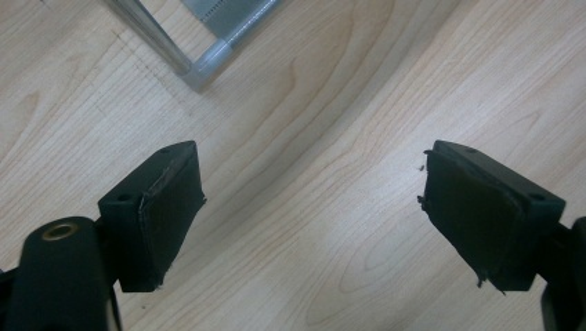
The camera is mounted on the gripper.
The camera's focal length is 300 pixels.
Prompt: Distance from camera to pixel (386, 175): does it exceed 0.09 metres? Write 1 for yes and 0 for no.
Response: 1

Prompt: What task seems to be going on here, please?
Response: Unclear; nothing is being held

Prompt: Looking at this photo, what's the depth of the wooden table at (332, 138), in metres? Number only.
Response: 0.192

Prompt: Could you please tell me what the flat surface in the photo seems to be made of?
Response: Wood or wood-look laminate

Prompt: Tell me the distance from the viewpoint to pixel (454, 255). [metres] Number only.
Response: 0.194

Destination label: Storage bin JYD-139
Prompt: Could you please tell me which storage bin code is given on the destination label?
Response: The storage bin code is JYD-139.

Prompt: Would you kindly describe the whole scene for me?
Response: Two dark gripper fingers with ragged edges reach in from the left and right over a pale wood-grain surface, with nothing held between them. At the top edge, part of a greyish, frame-like object with a grey panel is visible. The rest of the surface looks clear.

